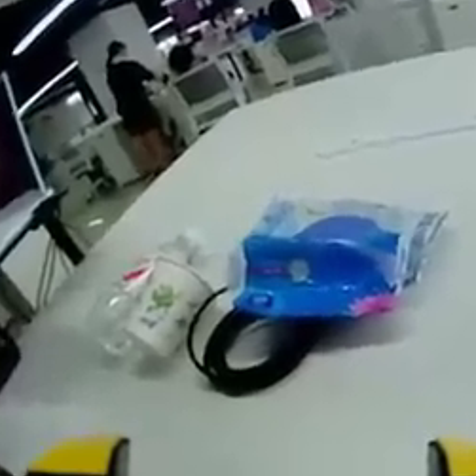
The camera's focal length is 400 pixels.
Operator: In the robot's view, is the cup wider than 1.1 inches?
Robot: yes
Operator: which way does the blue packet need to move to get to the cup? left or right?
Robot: left
